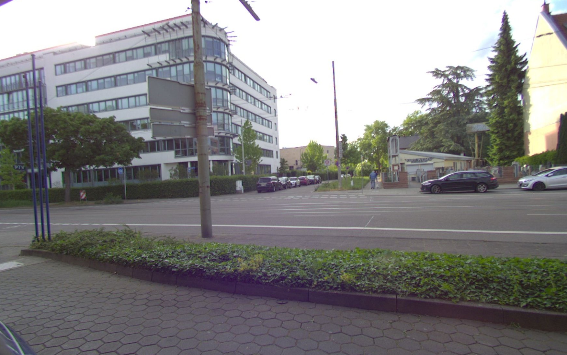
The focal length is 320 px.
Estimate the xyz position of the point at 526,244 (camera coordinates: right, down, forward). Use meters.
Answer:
(5.12, 1.37, 7.02)

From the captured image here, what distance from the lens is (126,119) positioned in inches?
1713

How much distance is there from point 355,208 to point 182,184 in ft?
69.5

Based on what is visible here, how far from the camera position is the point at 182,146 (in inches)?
1828

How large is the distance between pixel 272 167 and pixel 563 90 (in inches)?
1923

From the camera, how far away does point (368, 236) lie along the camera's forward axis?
9.14 m

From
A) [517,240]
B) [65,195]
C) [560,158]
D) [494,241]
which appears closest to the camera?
[494,241]

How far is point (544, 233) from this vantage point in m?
8.33

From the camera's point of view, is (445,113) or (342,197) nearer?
(342,197)

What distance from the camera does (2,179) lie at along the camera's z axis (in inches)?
1581

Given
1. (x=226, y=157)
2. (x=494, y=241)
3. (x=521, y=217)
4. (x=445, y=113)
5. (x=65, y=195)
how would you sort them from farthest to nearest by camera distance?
(x=445, y=113) > (x=226, y=157) > (x=65, y=195) > (x=521, y=217) > (x=494, y=241)

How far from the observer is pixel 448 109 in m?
77.9

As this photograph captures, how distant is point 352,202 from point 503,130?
31.6 metres

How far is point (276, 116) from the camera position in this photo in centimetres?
7436

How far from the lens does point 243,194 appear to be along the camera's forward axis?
34.9m

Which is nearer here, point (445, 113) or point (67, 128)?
point (67, 128)

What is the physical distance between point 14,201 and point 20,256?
41.6 m

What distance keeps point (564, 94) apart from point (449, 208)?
80.6 feet

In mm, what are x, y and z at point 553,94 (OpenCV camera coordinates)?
(24972, -7448, 30988)

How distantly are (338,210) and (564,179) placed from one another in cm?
1659

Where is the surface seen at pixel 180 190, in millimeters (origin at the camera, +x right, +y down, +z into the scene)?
(-10308, 1293, 31938)

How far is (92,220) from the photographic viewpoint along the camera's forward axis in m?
16.5
